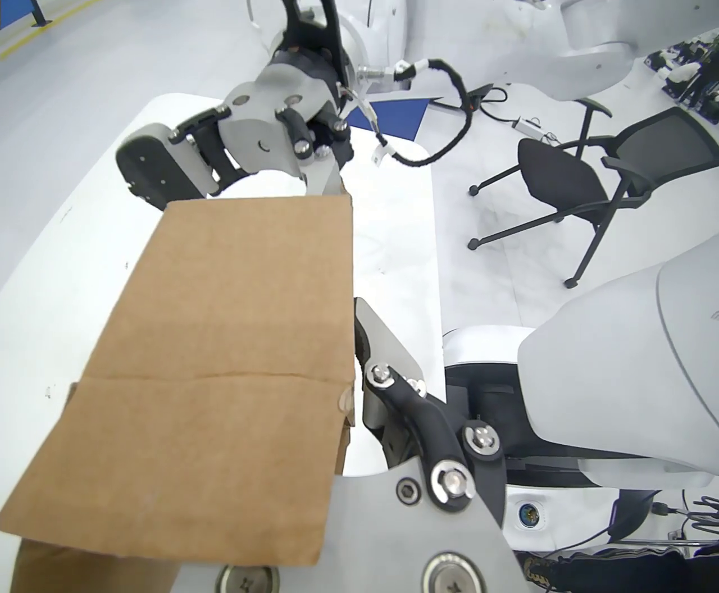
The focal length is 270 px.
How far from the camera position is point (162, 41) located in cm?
196.8

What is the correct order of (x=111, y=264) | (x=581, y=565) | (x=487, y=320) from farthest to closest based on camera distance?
(x=487, y=320), (x=581, y=565), (x=111, y=264)

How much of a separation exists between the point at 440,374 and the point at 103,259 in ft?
1.59

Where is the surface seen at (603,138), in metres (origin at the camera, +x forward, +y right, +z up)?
(1.194, 1.223, 0.798)

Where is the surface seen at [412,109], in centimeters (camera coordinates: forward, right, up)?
(128.5, 30.5, 95.3)

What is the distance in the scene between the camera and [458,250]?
4.608 ft

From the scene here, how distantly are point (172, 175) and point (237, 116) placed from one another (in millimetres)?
58

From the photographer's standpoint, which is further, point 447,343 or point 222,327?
point 447,343

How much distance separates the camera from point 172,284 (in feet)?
0.28

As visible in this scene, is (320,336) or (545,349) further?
(545,349)

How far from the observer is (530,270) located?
1430mm

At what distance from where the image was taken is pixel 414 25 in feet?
0.72

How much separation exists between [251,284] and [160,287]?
2.9cm

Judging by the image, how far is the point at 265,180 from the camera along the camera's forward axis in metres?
0.47

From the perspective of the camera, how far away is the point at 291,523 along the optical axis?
5.0 centimetres

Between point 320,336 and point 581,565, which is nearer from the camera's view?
point 320,336

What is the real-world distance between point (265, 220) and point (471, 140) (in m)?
2.36

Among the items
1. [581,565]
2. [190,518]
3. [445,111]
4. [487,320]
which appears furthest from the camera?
[445,111]

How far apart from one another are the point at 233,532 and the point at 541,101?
11.838ft

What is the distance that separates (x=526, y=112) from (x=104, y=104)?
10.491 ft

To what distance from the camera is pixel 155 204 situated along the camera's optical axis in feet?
0.61

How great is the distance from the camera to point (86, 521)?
0.05 meters

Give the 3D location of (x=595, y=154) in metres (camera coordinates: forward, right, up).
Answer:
(2.014, 1.974, 1.198)
